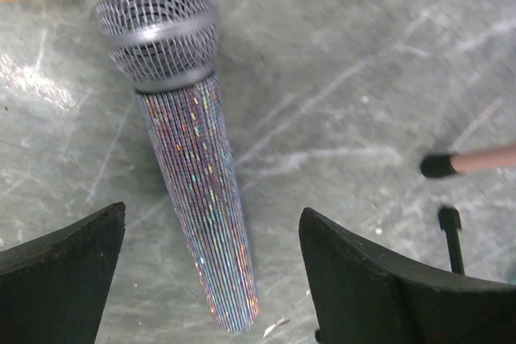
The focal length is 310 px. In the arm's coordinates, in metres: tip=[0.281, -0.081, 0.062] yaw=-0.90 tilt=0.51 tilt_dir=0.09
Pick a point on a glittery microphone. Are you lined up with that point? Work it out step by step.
Glittery microphone: at (160, 32)
Going straight down, the gripper lands at: (205, 196)
Offset right in the picture ≈ -0.017 m
Offset up in the picture ≈ 0.078 m
Picture right, in the arm's axes = (cos(yaw), sin(yaw)) = (cos(-0.90), sin(-0.90)) = (0.622, -0.783)
Picture up, in the arm's axes = (-sin(yaw), cos(yaw)) = (0.783, 0.622)
Move = offset right * picture right + offset up * picture up = -0.017 * (0.622, -0.783) + 0.078 * (0.783, 0.622) = (0.051, 0.062) m
Goal = tip + move = (0.281, -0.081) + (0.051, 0.062) = (0.332, -0.019) m
Length of the move = sqrt(0.051^2 + 0.062^2) = 0.080 m
Lined up (within 0.02 m)? 0.080 >= 0.02, so no
